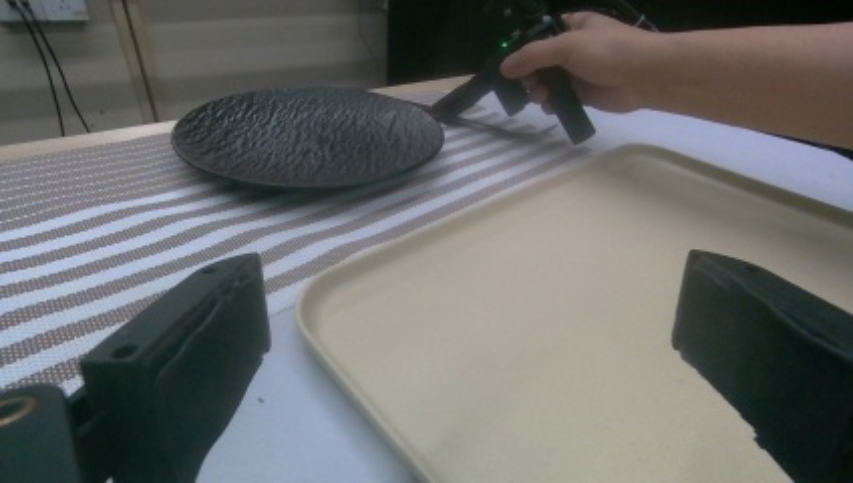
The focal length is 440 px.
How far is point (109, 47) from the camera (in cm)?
117.5
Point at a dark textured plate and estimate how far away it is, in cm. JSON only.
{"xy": [308, 135], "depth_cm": 37.7}
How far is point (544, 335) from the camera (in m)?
0.21
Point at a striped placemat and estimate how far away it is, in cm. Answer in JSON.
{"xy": [119, 218], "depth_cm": 26.4}
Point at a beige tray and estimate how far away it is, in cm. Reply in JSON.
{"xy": [487, 331], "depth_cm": 21.2}
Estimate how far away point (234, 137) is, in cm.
35.1
